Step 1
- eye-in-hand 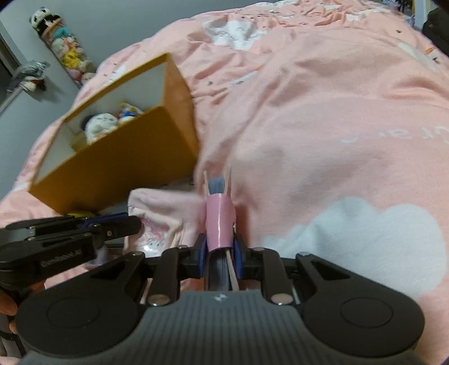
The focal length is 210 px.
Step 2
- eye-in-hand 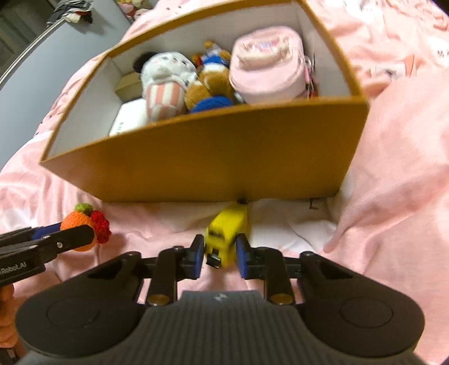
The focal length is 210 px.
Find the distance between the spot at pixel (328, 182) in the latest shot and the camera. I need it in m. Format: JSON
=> {"value_m": 0.163}
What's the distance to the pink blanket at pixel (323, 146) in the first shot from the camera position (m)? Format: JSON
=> {"value_m": 0.128}
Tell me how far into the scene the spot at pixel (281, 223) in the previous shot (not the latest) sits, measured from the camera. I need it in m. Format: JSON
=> {"value_m": 0.145}
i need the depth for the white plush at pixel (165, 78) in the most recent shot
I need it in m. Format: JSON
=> {"value_m": 0.239}
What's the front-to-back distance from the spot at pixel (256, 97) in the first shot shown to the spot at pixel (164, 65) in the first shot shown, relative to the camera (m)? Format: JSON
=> {"value_m": 0.127}
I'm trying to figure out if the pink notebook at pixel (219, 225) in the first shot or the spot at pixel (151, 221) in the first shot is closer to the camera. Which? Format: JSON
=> {"value": "pink notebook at pixel (219, 225) in the first shot"}
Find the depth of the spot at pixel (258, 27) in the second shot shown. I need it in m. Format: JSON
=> {"value_m": 0.218}
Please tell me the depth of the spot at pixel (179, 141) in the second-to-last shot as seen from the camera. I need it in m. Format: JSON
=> {"value_m": 0.253}
